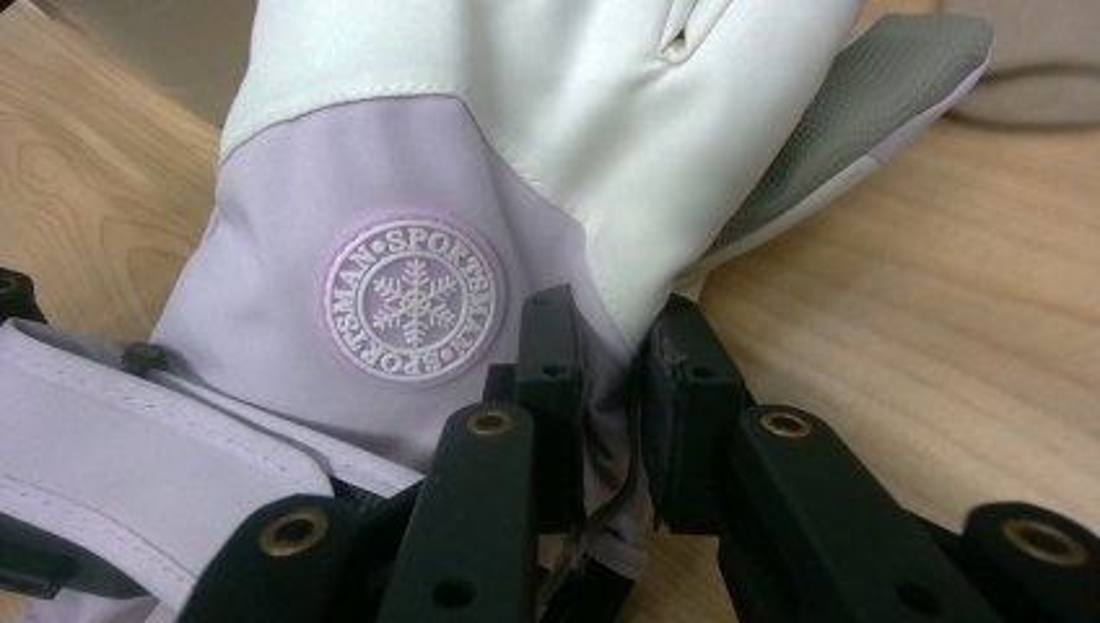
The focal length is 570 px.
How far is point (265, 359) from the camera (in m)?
0.094
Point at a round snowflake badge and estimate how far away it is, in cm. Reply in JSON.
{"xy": [413, 297], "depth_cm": 8.9}
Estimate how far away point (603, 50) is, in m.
0.084
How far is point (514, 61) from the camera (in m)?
0.087
